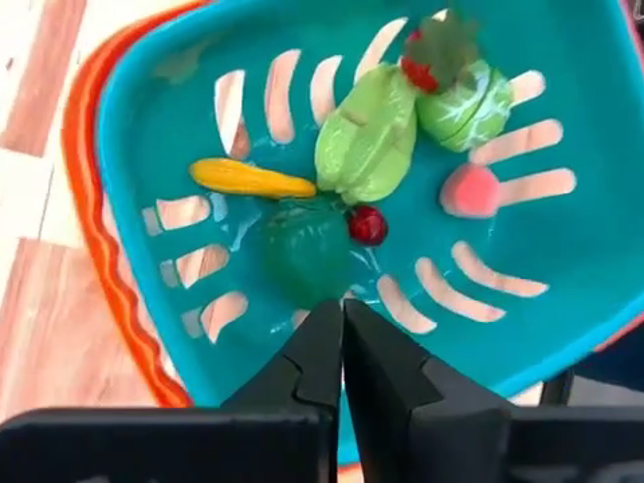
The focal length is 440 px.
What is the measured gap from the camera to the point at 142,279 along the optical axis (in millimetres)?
141

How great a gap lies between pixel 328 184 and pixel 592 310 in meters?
0.130

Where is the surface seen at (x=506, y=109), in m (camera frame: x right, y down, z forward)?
(0.096, -0.069, 0.230)

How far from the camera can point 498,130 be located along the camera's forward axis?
0.771ft

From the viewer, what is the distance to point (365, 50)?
212 mm

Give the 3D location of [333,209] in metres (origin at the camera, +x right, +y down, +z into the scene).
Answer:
(0.005, -0.015, 0.209)

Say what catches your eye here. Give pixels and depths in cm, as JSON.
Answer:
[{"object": "small red cherry", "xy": [366, 224], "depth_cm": 23.3}, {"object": "yellow banana", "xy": [252, 177], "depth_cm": 22.4}, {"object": "round green cabbage", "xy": [466, 109], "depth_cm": 22.1}]

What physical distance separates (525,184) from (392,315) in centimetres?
11.0

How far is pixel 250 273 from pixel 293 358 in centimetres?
16.7

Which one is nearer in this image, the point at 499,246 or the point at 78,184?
the point at 78,184

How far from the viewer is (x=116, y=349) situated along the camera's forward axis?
0.725 ft

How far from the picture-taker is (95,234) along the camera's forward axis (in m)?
0.141

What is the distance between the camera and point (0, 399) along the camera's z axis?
20.7 cm

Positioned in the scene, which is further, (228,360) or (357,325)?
(228,360)

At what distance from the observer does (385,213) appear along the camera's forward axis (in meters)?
0.256

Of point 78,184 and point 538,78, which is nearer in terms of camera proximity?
point 78,184

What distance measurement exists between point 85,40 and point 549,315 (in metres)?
0.260

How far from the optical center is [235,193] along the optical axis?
0.231 m
